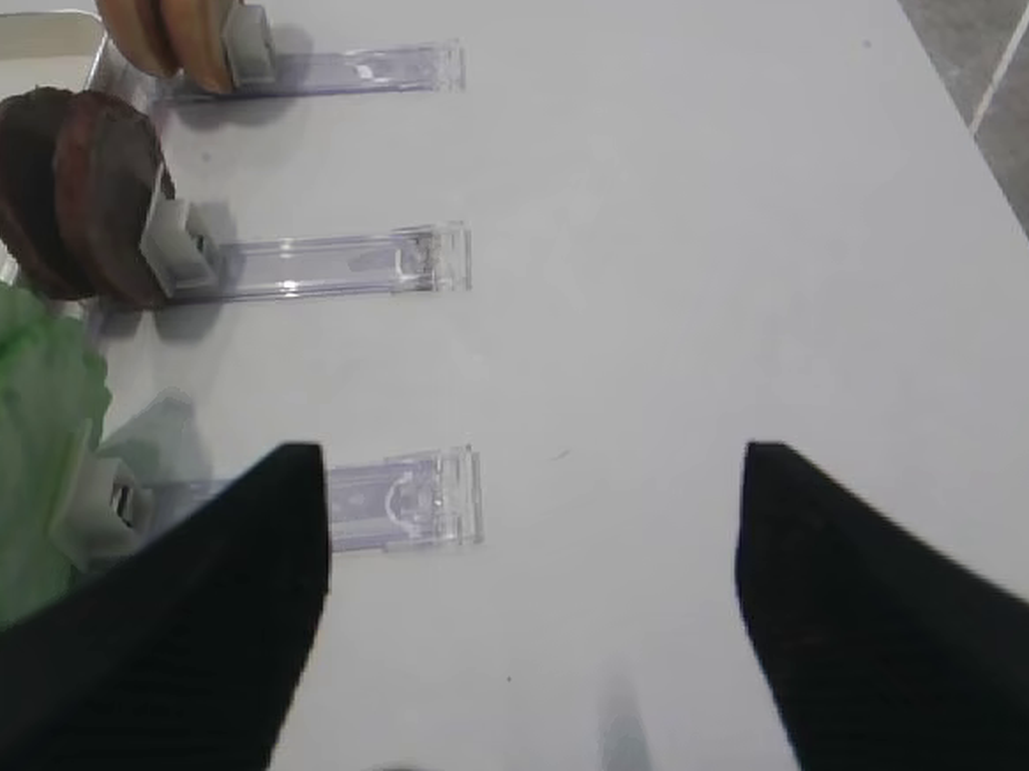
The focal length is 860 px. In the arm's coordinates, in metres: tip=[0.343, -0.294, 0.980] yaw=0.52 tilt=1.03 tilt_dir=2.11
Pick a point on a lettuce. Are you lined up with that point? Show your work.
Lettuce: pixel (27, 436)
Spot straight below the gripper: (548, 759)
Error right in the image: about -0.139 m
Error up in the image: about 0.063 m
Image right, in the arm's axes = (cos(yaw), sin(yaw)) = (cos(0.52), sin(0.52)) = (0.868, 0.497)
Image up, in the arm's axes = (-sin(yaw), cos(yaw)) = (-0.497, 0.868)
Move = error right * image right + error up * image up = -0.139 * (0.868, 0.497) + 0.063 * (-0.497, 0.868) = (-0.152, -0.014) m
Goal = tip + move = (0.343, -0.294) + (-0.152, -0.014) = (0.191, -0.308) m
Distance to move = sqrt((-0.152)^2 + (-0.014)^2) = 0.153 m
Lined up (within 0.02 m)? 0.153 >= 0.02, so no
